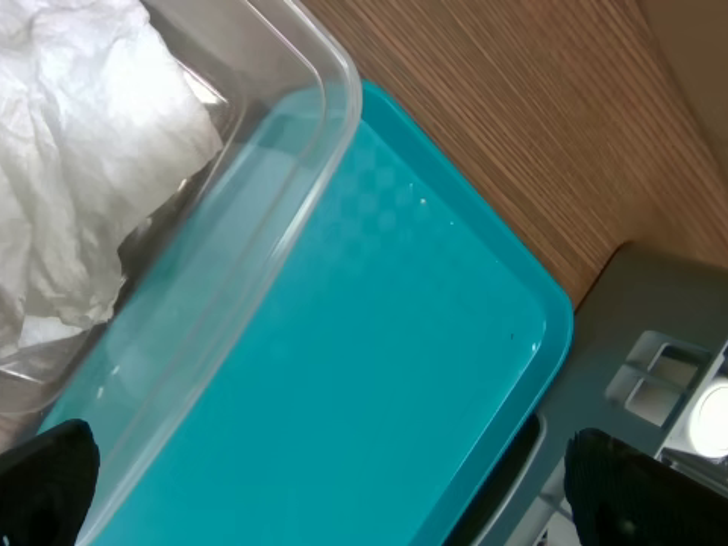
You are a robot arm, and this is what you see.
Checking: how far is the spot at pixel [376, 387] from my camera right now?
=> approximately 0.327 m
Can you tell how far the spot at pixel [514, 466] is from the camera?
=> approximately 0.384 m
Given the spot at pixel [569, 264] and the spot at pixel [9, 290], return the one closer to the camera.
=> the spot at pixel [9, 290]
